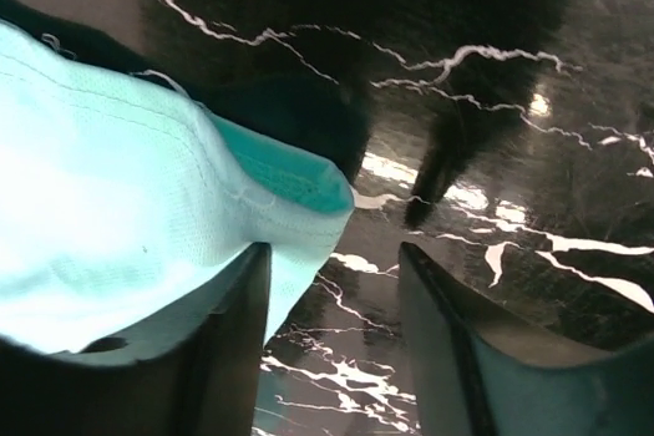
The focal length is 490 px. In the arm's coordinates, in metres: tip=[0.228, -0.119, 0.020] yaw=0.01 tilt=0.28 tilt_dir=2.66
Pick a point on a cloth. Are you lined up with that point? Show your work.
Cloth: pixel (97, 196)
Where the gripper would land: (335, 245)
Gap right in the picture: about -0.085 m
Gap up in the picture: about 0.001 m
Picture right, in the arm's axes = (cos(yaw), sin(yaw)) = (cos(0.01), sin(0.01)) = (1.000, 0.010)
Picture up, in the arm's axes = (-sin(yaw), cos(yaw)) = (-0.010, 1.000)
Move = gap right * picture right + gap up * picture up = -0.085 * (1.000, 0.010) + 0.001 * (-0.010, 1.000) = (-0.085, 0.000) m
New position = tip + move = (0.228, -0.119) + (-0.085, 0.000) = (0.143, -0.119) m
Length of the move = sqrt((-0.085)^2 + 0.000^2) = 0.085 m
Lined up (within 0.02 m)? 0.085 >= 0.02, so no
